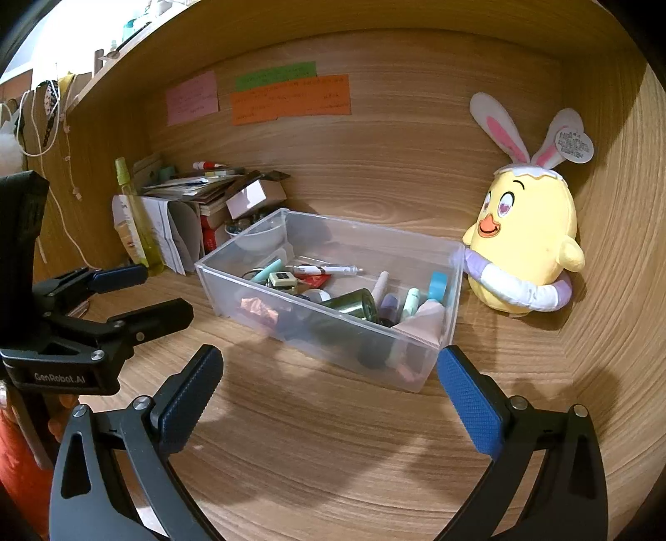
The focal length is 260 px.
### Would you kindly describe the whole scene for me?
Inside a wood-grain shelf space, a translucent plastic bin holds an assortment of small bottles, tubes and other items. A yellow plush chick with bunny ears sits to the right, while papers, a small white box and a yellowish bottle are gathered on the left. Colourful paper notes are stuck to the back wall, and black gripper parts reach in from the front and left.

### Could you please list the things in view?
A clear plastic bin of small bottles and tubes, a plush chick, a yellowish bottle, papers, a white box, colourful notes, a white cable and black gripper parts.

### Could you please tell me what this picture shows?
A clear plastic bin of small items sits on a wooden shelf beside a yellow plush chick with bunny ears, with black gripper parts in the foreground.

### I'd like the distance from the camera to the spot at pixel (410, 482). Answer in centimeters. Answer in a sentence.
As far as I can tell, the spot at pixel (410, 482) is 13.8 cm from the camera.

